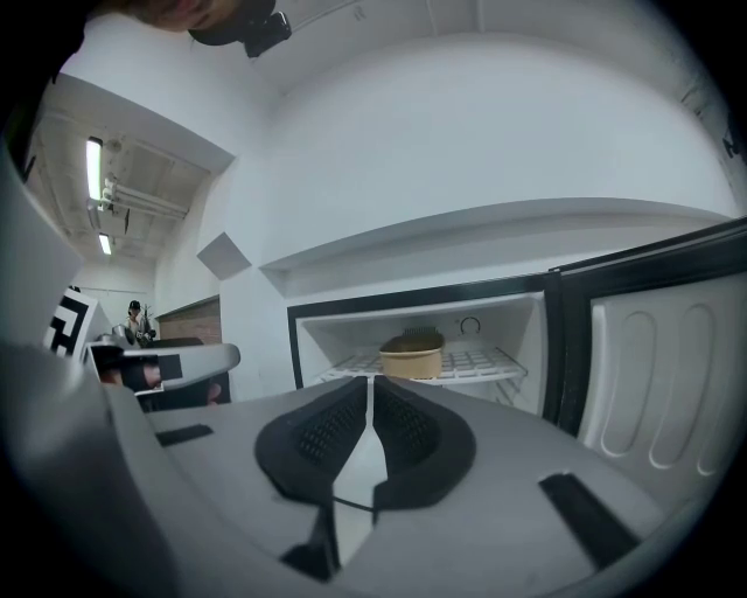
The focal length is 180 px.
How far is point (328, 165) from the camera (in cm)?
67.1
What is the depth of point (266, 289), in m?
0.810
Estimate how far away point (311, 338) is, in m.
0.318
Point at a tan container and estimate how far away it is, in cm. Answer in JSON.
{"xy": [411, 355], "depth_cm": 26.5}
